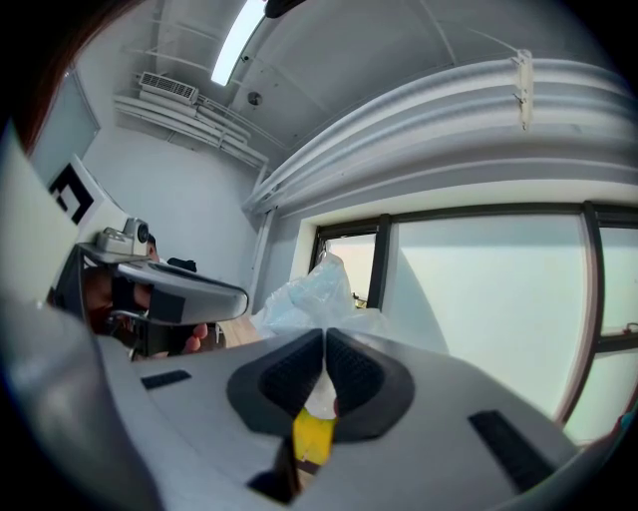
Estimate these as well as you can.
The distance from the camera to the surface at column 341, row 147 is 97.0 cm.
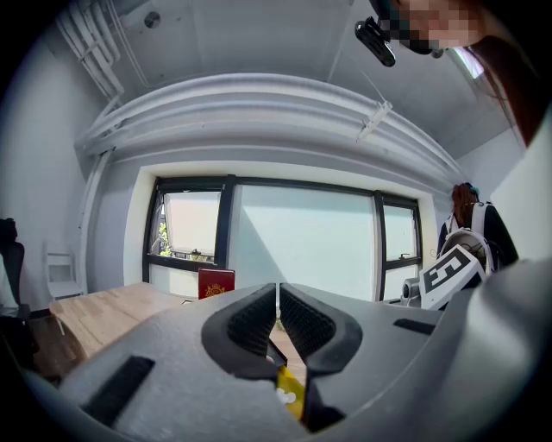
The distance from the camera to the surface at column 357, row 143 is 93.2 cm.
